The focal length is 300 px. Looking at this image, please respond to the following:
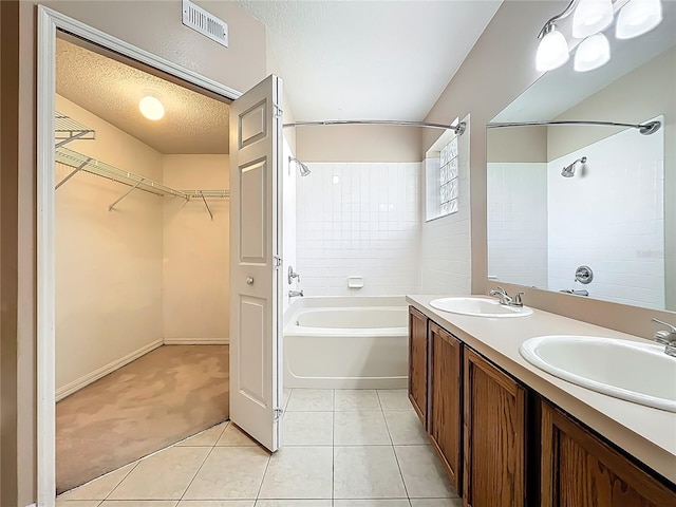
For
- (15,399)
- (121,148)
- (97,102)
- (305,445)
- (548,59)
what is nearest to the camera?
(15,399)

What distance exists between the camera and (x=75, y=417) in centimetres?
206

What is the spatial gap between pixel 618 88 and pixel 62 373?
12.4 ft

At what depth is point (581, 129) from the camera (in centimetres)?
134

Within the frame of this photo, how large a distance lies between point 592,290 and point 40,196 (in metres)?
2.30

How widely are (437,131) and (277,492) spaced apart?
10.3 feet

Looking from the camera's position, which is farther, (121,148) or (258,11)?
(121,148)

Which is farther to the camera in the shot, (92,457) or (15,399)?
(92,457)

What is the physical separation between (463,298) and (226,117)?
2.58 m

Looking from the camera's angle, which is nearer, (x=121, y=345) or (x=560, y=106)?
(x=560, y=106)

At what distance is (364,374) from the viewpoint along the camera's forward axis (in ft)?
8.22

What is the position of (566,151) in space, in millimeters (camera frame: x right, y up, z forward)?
(1072, 478, 1429)

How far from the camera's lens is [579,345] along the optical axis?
1.00 m

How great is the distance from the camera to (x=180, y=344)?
3.77 metres

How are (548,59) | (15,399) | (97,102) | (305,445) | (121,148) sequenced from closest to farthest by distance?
1. (15,399)
2. (548,59)
3. (305,445)
4. (97,102)
5. (121,148)

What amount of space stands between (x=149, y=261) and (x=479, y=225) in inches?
137

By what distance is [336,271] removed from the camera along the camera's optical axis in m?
3.56

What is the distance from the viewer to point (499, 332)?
1.13m

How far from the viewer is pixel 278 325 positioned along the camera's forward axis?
1.75m

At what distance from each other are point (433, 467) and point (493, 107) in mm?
2157

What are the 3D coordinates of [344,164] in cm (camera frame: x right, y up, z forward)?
(8, 105, 360)

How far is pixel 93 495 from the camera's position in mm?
1420

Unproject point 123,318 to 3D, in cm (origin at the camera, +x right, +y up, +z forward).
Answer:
(-219, -66, 310)
